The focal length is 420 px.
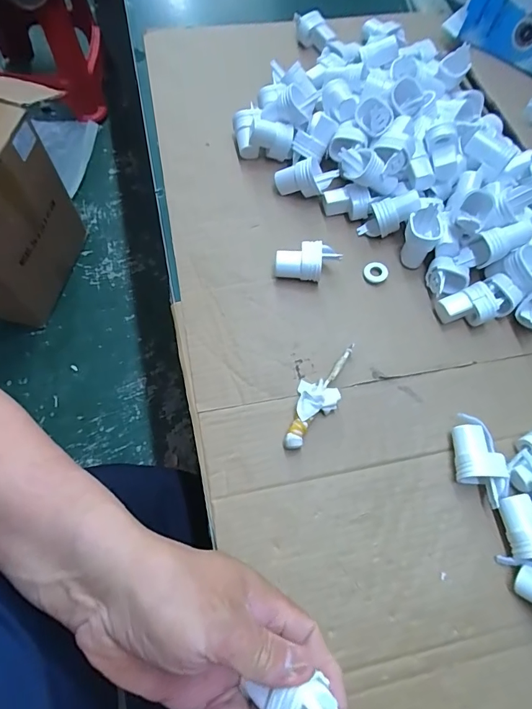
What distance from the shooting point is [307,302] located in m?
0.40

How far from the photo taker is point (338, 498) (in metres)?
0.34

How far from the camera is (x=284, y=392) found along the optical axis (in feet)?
1.20

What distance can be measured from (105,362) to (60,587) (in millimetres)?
956

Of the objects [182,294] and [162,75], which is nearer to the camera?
[182,294]

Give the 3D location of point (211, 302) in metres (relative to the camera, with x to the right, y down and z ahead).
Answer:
(-0.052, -0.050, 0.397)

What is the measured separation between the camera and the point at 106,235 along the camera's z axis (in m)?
1.28

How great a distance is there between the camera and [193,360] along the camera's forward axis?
374 mm

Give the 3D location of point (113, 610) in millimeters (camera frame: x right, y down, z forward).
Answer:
(-79, 133, 216)

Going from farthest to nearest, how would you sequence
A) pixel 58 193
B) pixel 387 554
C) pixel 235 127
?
1. pixel 58 193
2. pixel 235 127
3. pixel 387 554

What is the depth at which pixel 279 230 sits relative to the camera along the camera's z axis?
1.407 ft

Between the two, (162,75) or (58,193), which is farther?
(58,193)

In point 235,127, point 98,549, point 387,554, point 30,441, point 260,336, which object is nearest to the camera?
point 98,549

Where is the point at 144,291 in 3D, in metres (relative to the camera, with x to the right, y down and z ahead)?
(-0.349, -0.181, 1.200)

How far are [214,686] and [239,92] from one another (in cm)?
60.6

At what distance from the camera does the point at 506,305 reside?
38.7cm

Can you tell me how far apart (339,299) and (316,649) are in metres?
0.28

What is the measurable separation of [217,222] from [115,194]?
1.07 m

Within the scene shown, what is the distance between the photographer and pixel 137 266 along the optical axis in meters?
1.24

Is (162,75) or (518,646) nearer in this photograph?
(518,646)

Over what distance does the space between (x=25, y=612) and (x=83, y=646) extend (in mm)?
66

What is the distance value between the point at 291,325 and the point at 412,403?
0.13 meters

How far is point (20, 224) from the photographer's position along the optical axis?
3.144 feet
